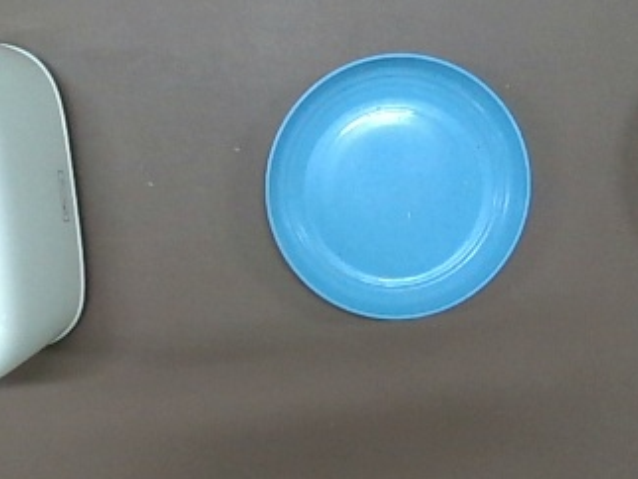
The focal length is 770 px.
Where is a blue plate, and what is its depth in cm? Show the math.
Location: (399, 165)
Endpoints: (266, 186), (530, 186)
Size in pixels = 530 − 266 = 264 px
Physical size ≈ 19.8 cm
Depth = focal length × physical size / size in pixels = 770 × 19.8 / 264 = 57.8 cm
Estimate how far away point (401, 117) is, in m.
0.585
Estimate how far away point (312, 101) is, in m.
0.572
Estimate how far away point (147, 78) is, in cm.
58.9
